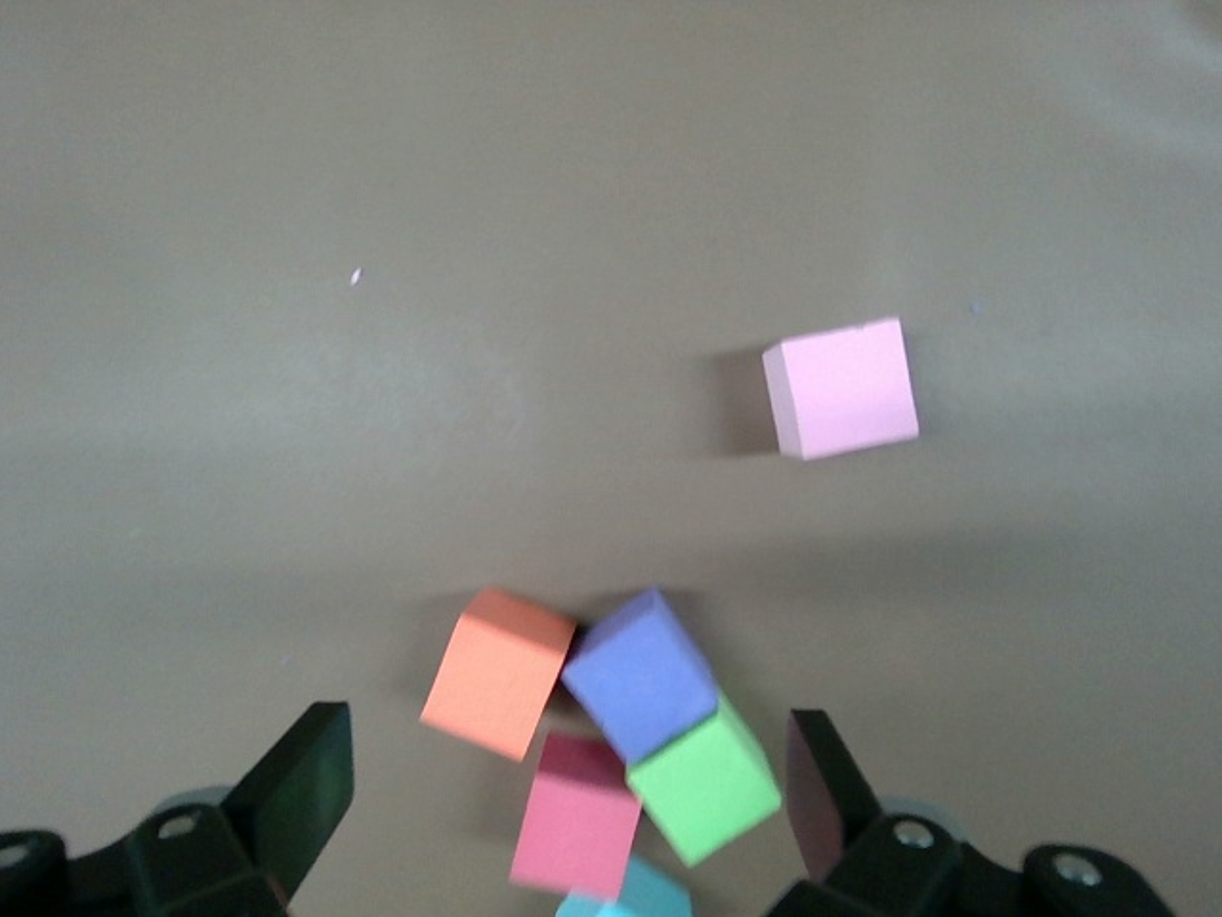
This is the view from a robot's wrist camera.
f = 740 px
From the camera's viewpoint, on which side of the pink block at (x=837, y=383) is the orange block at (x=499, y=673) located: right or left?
left
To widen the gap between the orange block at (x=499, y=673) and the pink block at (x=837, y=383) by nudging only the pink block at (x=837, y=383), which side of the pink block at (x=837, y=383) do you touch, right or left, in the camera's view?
left
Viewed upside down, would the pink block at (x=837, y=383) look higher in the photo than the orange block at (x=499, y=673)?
no
